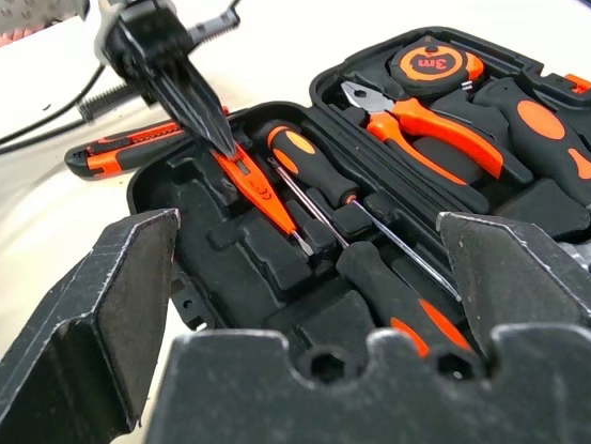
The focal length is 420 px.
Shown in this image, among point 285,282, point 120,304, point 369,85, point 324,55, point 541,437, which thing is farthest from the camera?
point 324,55

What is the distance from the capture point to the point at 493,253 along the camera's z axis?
80mm

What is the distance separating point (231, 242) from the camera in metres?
0.26

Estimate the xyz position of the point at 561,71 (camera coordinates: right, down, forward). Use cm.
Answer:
(19.8, -11.2, 31.7)

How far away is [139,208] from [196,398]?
9.55 inches

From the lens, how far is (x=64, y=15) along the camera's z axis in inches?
10.72

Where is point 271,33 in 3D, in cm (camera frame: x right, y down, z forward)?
(-2.4, -19.4, 43.0)

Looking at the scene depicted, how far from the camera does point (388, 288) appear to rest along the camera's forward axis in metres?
0.21

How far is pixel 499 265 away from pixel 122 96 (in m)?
0.30

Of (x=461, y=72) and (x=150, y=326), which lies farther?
(x=461, y=72)

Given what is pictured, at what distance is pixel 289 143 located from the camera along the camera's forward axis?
0.28m

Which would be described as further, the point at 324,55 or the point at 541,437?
the point at 324,55

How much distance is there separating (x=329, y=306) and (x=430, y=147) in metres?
0.13

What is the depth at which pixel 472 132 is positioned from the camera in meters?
0.27

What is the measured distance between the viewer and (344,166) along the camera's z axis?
10.51 inches

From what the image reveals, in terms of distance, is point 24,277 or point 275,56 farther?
point 275,56

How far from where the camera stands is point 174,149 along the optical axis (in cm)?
29.3

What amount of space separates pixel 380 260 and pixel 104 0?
0.22 meters

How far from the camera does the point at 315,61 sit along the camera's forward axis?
0.38 metres

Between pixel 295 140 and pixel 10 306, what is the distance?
212 mm

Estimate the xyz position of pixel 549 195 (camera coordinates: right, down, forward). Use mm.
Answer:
(136, -14, 229)

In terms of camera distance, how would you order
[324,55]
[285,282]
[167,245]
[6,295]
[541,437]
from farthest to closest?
[324,55] > [6,295] > [285,282] > [167,245] > [541,437]

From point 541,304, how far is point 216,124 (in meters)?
0.23
